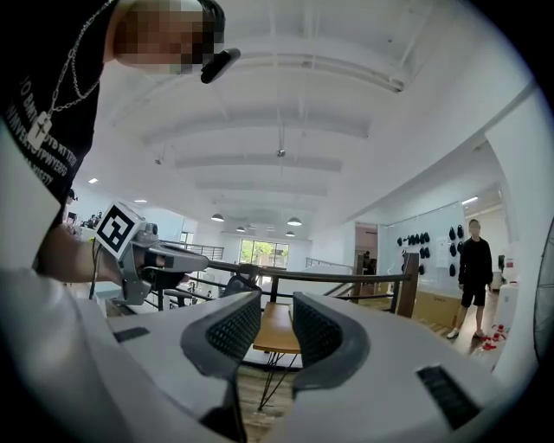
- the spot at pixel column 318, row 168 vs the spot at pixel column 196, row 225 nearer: The spot at pixel column 318, row 168
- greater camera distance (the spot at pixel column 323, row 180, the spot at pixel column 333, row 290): The spot at pixel column 323, row 180
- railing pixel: column 346, row 279
